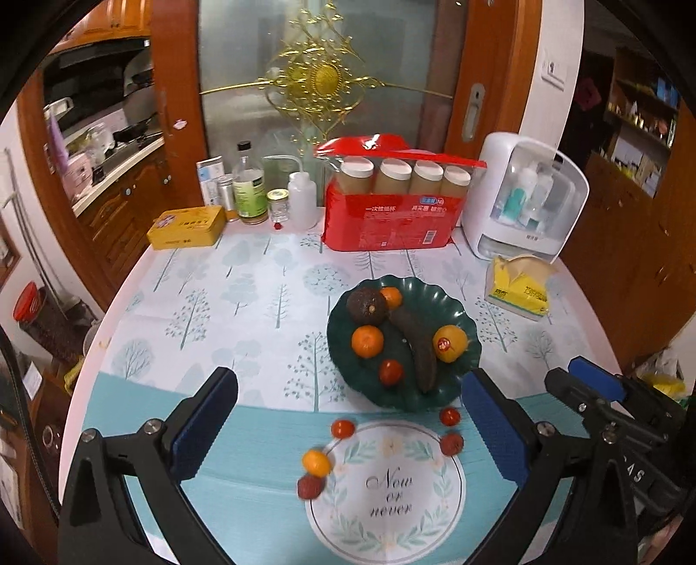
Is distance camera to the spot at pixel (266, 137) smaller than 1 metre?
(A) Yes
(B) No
(A) Yes
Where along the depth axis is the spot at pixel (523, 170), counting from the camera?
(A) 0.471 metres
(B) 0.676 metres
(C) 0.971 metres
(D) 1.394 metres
(A) 0.471 metres
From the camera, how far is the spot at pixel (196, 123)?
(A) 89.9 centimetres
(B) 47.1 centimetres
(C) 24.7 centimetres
(B) 47.1 centimetres
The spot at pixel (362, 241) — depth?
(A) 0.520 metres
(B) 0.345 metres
(A) 0.520 metres
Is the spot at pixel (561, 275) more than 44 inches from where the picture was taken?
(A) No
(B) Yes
(A) No
